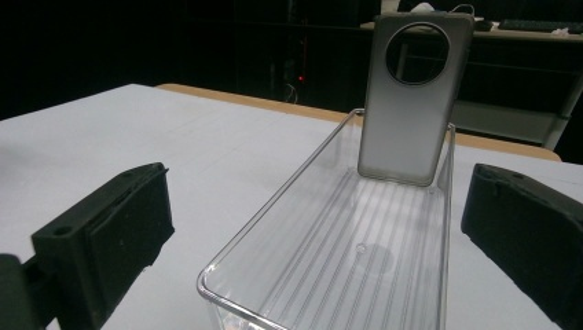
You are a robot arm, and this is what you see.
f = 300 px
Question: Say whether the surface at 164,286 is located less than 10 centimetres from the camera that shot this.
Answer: no

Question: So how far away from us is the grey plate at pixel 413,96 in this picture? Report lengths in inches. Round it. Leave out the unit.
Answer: 11

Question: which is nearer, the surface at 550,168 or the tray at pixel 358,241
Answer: tray at pixel 358,241

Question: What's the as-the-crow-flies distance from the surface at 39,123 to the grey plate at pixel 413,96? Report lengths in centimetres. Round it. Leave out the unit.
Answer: 55

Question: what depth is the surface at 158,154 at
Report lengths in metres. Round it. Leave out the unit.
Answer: 0.38

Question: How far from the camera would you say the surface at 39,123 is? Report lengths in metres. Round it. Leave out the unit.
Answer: 0.47

